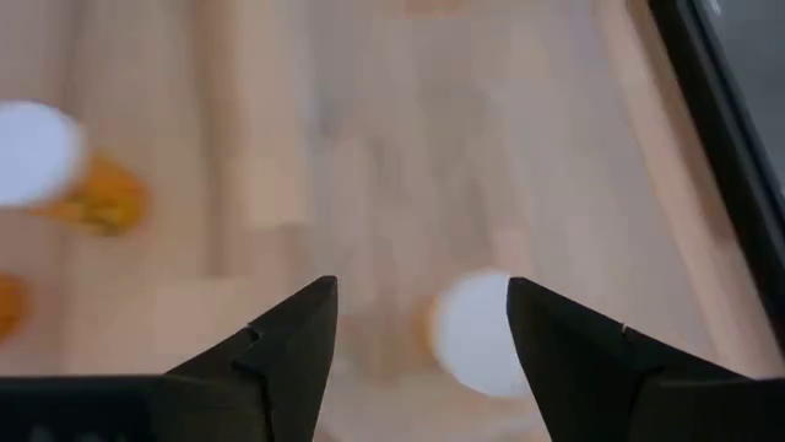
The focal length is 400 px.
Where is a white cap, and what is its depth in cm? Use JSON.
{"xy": [42, 139], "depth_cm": 16.2}
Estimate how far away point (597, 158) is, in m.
0.25
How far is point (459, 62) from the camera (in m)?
0.26
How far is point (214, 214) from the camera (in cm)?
22.5
